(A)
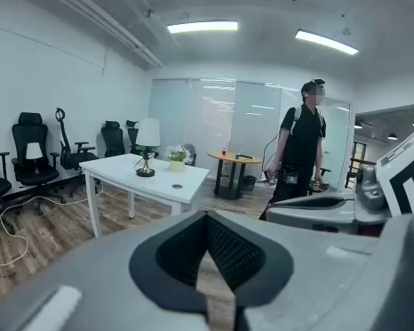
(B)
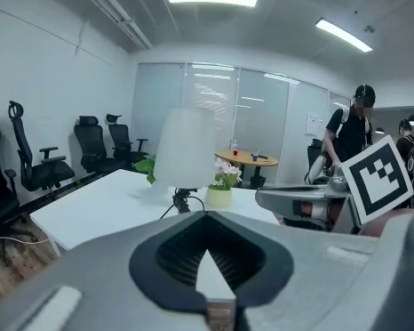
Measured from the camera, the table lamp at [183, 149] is 0.26 m away.
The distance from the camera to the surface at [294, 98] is 2.22 m.
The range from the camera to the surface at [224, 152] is 2.02 m.
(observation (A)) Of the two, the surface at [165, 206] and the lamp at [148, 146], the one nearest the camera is the lamp at [148, 146].
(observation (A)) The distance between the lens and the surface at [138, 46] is 1.87 m.
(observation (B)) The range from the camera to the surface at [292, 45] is 1.86 m.
